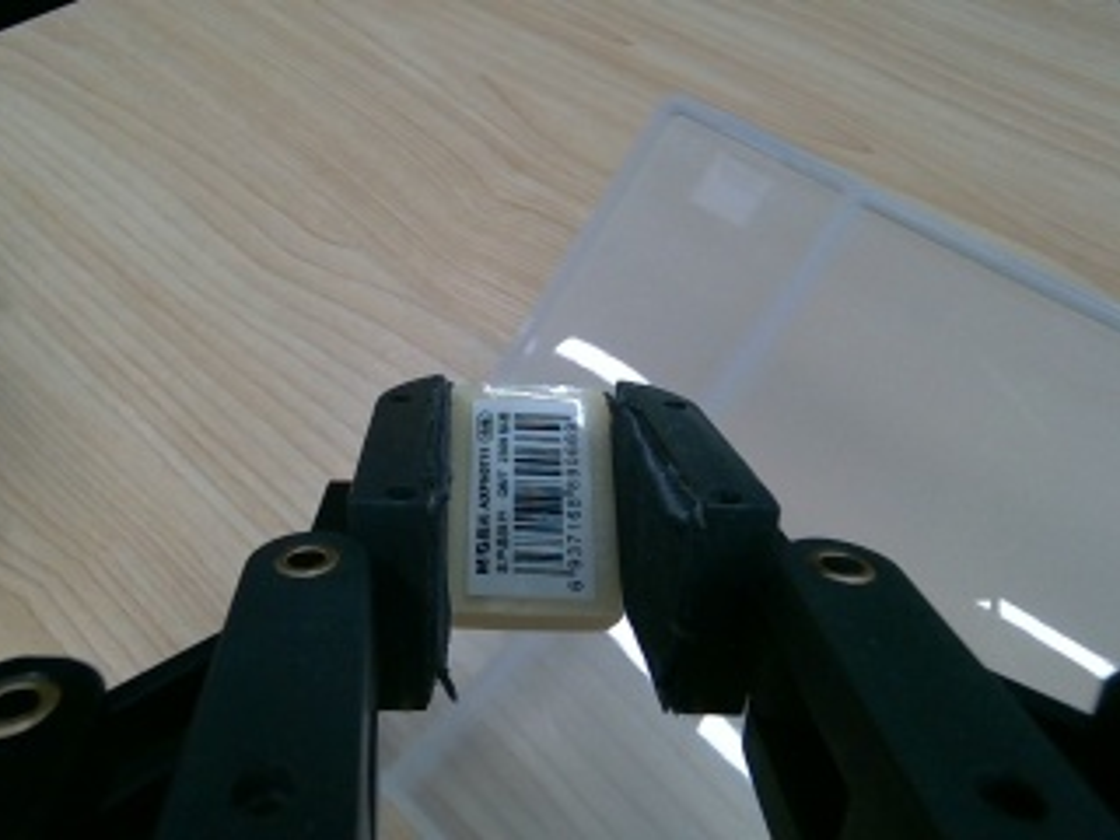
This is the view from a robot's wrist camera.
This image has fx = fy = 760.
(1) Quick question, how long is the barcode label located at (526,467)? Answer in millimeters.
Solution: Approximately 25mm
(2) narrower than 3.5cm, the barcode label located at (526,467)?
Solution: Yes
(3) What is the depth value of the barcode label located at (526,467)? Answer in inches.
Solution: Approximately 3.6in
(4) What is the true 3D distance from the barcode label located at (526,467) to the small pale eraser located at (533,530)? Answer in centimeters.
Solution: Approximately 0.8cm
